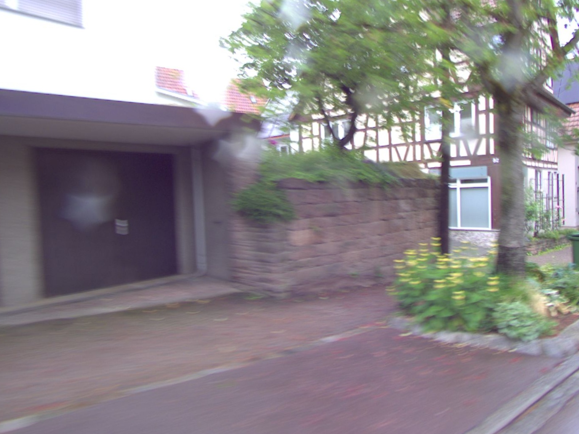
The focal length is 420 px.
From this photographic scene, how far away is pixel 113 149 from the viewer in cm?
744

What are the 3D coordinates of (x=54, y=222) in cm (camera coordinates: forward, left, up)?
(677, 374, -8)

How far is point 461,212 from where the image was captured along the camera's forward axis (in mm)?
15058

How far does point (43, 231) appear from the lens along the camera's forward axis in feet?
22.0

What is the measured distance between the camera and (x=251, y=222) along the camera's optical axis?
682 centimetres

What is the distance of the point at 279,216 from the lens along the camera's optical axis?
649 centimetres

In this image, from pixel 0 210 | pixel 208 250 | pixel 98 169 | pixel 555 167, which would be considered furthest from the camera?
pixel 555 167

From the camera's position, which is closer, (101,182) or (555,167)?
(101,182)

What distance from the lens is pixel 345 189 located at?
7361mm

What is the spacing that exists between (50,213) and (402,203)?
20.6ft

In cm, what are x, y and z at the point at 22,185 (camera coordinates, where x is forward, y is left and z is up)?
(650, 409, 47)

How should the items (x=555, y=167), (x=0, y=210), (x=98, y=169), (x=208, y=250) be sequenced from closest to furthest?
1. (x=0, y=210)
2. (x=98, y=169)
3. (x=208, y=250)
4. (x=555, y=167)

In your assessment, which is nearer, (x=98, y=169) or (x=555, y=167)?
(x=98, y=169)

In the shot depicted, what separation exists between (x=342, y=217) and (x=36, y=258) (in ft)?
16.3

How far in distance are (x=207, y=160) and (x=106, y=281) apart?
2701mm

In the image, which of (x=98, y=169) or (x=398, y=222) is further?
(x=398, y=222)

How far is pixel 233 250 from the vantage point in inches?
285

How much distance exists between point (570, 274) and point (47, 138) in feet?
26.9

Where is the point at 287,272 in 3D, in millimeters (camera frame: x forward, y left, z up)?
(6598, 27, -834)

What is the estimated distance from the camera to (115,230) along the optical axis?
7.46 m

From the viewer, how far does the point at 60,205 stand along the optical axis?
684 centimetres

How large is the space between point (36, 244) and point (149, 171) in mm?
2194

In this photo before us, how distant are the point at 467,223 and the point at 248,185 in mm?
10828
